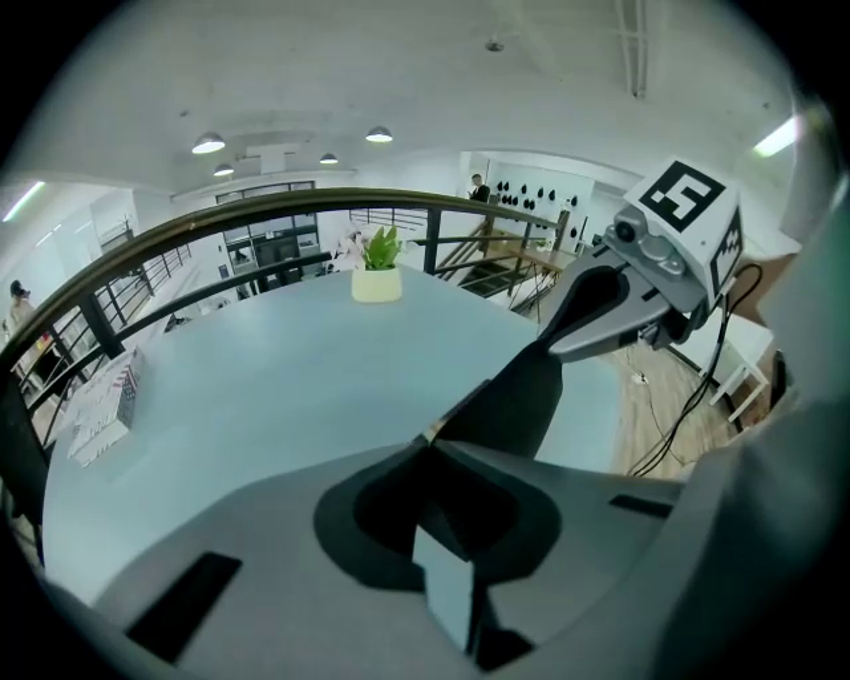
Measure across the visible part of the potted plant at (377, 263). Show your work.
Actual size: about 16.2 cm
Endpoints: (377, 231), (377, 302)
Size in pixels = 302 - 231 = 71 px
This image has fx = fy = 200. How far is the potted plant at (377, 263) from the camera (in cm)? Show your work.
Depth = focal length * actual size / size in pixels = 200 * 16.2 / 71 = 45.6 cm
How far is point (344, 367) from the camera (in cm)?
28.9
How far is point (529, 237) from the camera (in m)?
1.748
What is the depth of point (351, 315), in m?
0.403
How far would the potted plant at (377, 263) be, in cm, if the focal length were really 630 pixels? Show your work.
Depth = focal length * actual size / size in pixels = 630 * 16.2 / 71 = 143.7 cm
